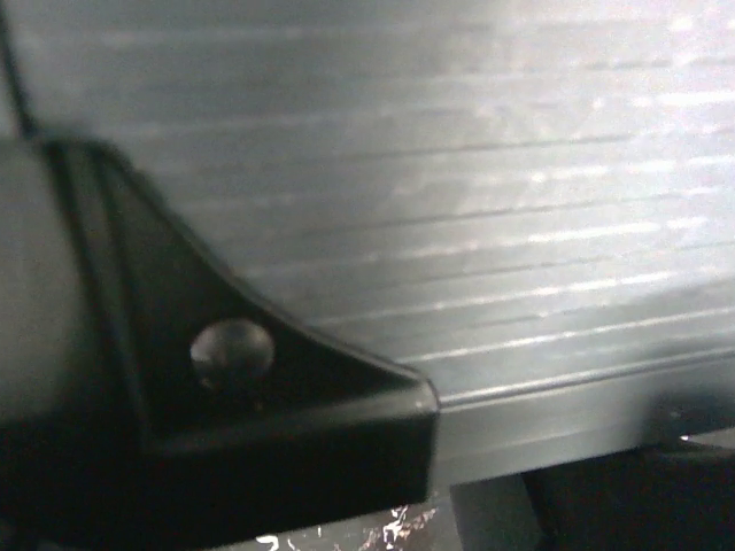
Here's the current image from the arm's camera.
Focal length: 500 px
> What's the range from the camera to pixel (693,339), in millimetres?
57 mm.
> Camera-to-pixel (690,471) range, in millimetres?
48 mm.
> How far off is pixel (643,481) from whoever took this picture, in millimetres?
53 mm.
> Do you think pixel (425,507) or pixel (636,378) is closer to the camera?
Pixel (636,378).
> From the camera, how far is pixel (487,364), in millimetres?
53 mm.
